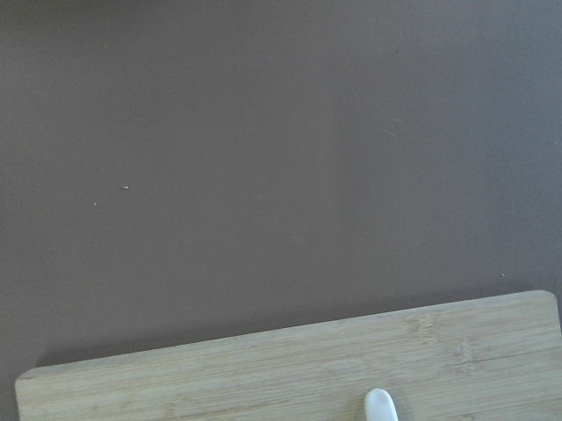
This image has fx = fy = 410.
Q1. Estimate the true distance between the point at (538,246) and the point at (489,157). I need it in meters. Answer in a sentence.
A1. My estimate is 0.068 metres.

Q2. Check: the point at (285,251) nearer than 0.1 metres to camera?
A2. nope

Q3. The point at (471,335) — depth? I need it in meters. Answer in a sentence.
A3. I'd estimate 0.249 metres.

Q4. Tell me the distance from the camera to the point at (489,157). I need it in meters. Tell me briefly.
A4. Estimated at 0.271 metres.

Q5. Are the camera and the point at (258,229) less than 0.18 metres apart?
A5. nope

